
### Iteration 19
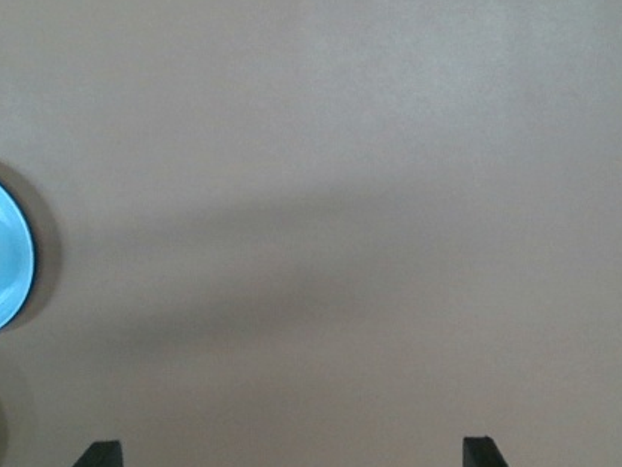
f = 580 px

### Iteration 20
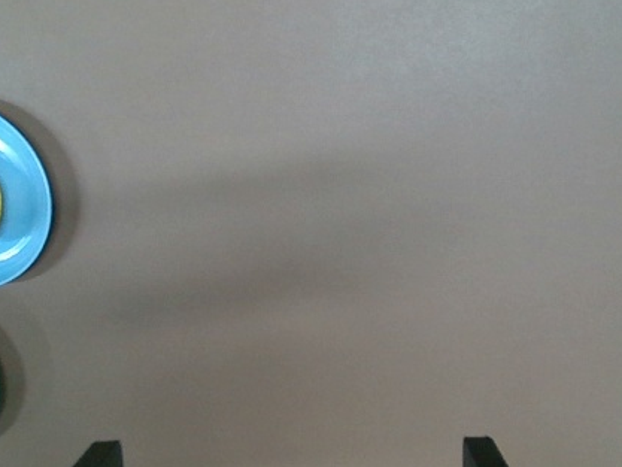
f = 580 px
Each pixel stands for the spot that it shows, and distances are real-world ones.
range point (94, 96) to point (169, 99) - 7.6 centimeters
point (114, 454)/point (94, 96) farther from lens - point (94, 96)
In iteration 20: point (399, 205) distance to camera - 57.7 centimeters
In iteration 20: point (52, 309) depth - 64.1 centimeters
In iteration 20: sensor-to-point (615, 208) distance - 55.7 centimeters
